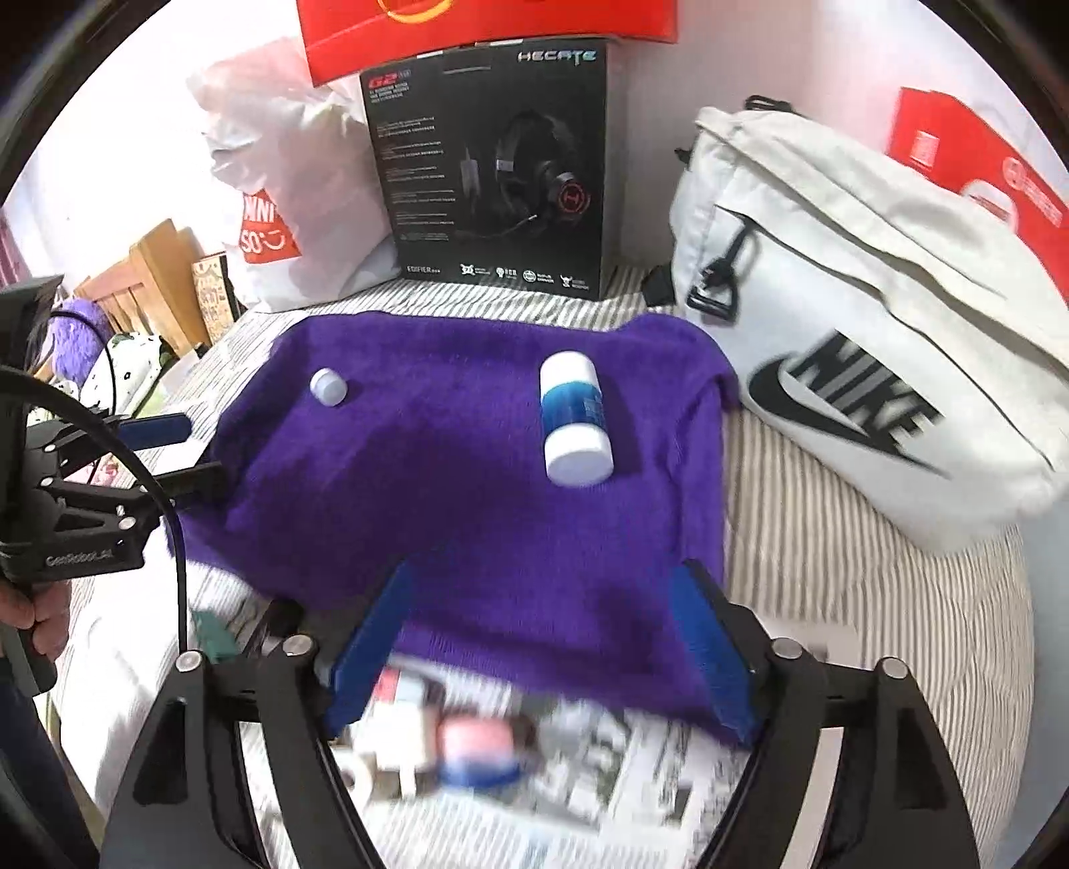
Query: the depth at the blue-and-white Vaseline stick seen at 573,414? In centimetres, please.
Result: Approximately 22.0 cm.
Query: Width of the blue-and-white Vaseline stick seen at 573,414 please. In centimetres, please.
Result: Approximately 3.4 cm.
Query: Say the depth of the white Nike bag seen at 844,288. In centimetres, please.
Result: Approximately 16.7 cm.
